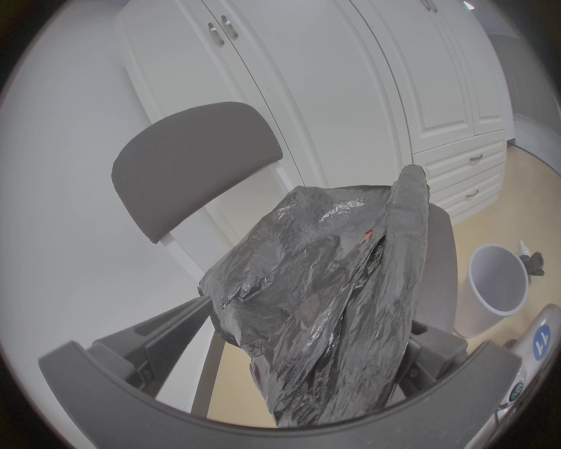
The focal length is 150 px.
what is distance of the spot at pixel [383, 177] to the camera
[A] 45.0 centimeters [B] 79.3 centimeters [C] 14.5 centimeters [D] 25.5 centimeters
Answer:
A
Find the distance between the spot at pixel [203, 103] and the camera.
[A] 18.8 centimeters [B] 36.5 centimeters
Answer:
B
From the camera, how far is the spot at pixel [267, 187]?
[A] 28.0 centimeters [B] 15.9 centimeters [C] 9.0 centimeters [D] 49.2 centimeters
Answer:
D
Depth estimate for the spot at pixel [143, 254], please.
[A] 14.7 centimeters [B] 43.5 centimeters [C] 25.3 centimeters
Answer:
B
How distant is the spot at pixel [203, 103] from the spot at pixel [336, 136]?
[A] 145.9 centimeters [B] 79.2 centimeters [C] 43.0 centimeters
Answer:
C
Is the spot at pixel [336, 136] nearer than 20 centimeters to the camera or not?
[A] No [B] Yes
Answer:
A
